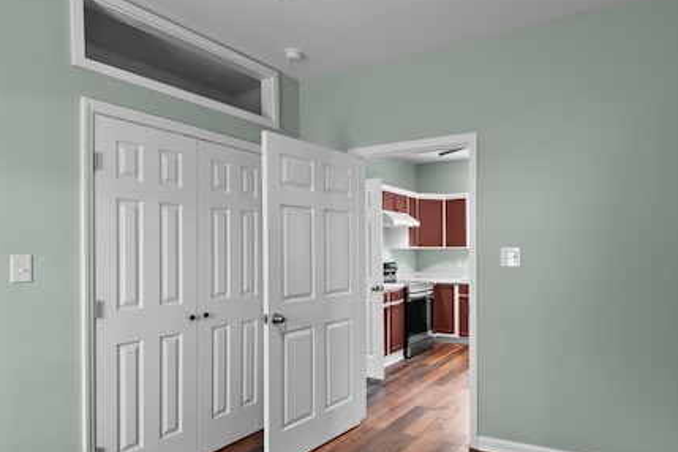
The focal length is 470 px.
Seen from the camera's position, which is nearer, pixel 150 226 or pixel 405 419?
pixel 150 226

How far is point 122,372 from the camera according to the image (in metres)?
2.69

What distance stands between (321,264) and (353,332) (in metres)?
0.64

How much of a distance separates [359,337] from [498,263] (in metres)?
1.27

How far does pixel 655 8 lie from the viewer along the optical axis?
2481mm

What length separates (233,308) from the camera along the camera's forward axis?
10.9 feet

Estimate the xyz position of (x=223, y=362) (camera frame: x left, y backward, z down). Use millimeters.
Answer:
(747, -3249, 913)

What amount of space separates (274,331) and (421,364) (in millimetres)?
2824

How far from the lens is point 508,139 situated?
2960mm

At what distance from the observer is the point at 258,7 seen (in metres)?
2.84

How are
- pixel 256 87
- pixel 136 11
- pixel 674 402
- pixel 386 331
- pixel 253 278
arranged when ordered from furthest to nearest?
pixel 386 331 > pixel 256 87 > pixel 253 278 > pixel 136 11 > pixel 674 402

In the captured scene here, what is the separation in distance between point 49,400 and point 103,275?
0.62 meters

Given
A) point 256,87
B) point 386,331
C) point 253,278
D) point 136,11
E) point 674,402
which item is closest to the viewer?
point 674,402

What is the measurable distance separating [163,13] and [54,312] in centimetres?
176

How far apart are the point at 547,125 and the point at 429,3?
102 cm

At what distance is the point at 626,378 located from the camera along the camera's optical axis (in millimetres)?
2492

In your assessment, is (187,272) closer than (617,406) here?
No

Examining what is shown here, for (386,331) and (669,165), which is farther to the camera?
(386,331)

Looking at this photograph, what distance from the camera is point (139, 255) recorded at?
2.79 metres

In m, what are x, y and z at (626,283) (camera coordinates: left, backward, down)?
(-1.64, -2.50, 0.33)

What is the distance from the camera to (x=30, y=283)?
7.82 ft

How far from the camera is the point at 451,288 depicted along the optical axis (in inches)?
242

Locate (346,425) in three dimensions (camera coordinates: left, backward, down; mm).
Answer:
(-71, -3436, 1461)
